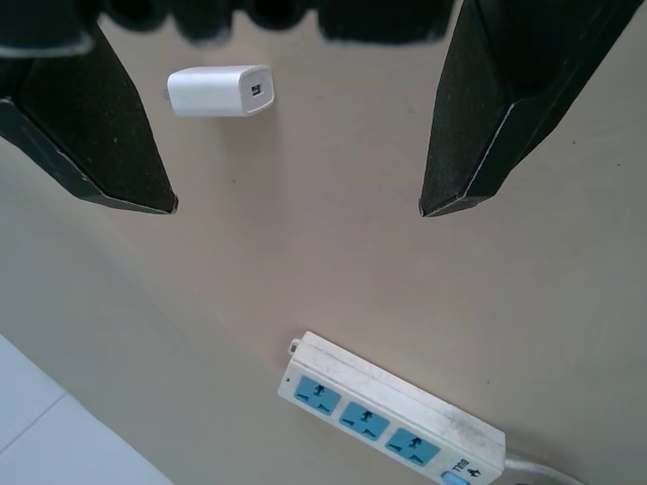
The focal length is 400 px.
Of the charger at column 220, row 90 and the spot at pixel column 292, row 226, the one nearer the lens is the charger at column 220, row 90.
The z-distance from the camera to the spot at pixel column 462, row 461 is 28.5 cm.
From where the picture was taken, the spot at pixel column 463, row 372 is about 29.7 cm away.
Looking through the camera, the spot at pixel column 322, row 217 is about 28.1 cm away.
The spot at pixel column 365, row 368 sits 32.0 cm from the camera.
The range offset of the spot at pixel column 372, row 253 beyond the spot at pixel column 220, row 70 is 5.1 cm.
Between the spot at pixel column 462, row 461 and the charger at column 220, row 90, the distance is 29.7 cm.
